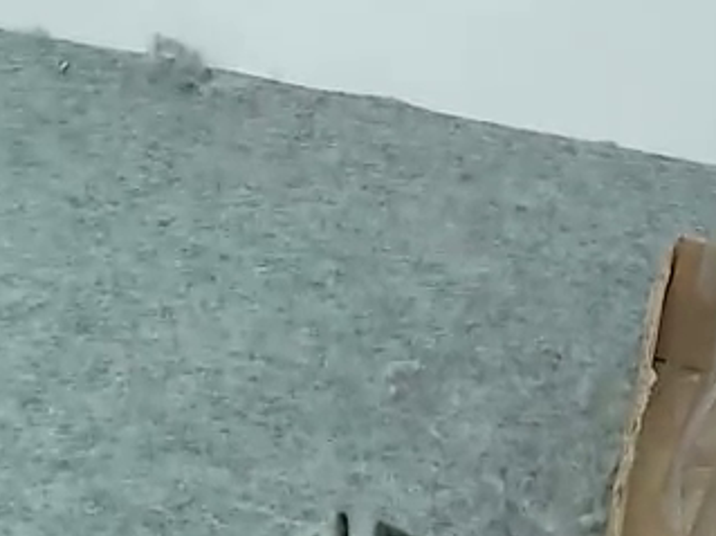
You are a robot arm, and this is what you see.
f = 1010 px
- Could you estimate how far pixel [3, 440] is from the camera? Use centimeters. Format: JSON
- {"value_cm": 31.0}
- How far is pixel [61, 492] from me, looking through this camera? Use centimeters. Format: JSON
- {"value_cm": 29.5}
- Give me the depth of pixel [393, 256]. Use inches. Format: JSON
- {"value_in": 15.7}
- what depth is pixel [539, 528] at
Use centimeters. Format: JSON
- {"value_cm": 29.1}
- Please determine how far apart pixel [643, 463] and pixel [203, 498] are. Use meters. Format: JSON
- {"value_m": 0.138}
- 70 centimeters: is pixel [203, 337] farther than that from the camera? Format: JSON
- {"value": false}
